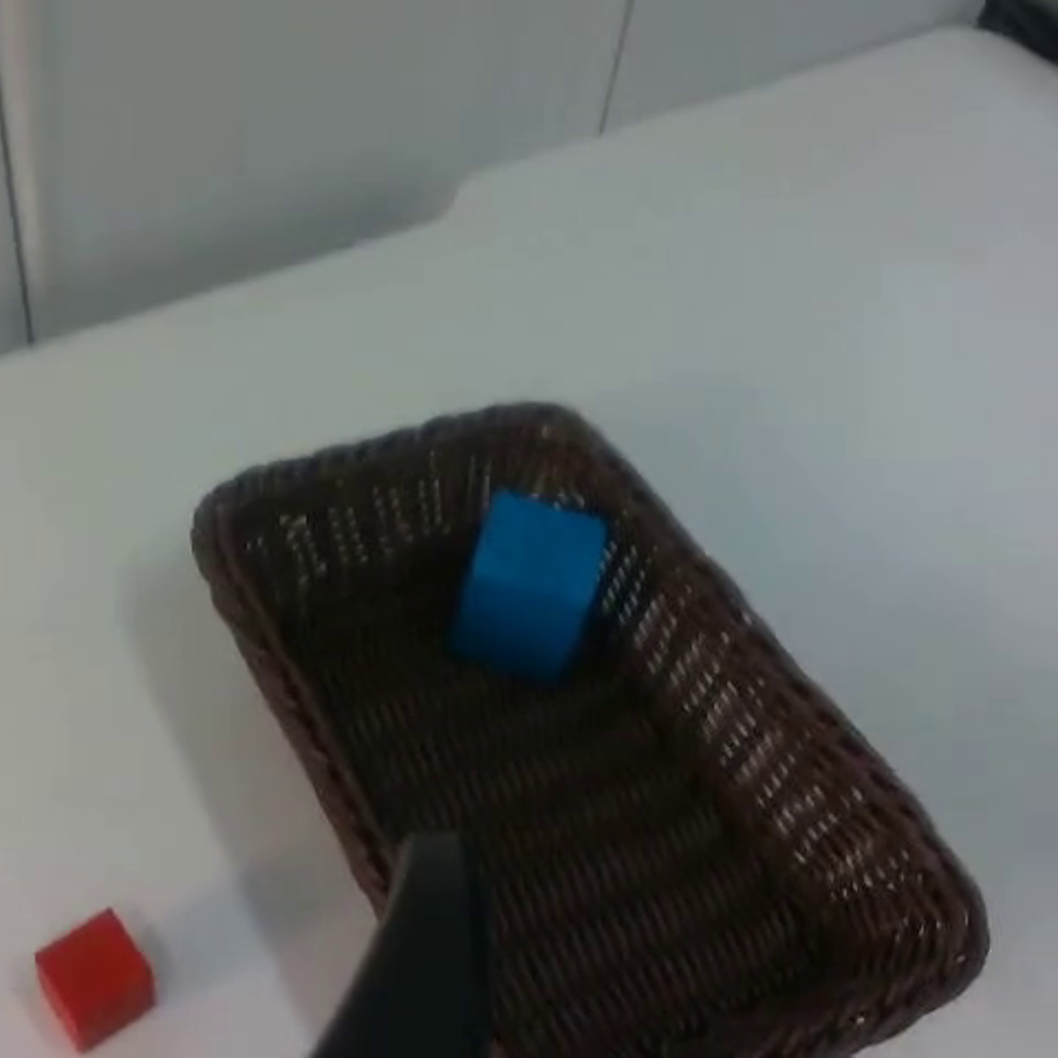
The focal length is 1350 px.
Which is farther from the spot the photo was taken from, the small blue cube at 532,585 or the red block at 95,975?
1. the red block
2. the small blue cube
2

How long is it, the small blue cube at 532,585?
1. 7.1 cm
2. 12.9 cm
1

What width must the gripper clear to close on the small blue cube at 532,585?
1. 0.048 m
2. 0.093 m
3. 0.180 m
1

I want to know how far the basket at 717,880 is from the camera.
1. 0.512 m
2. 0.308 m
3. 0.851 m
1

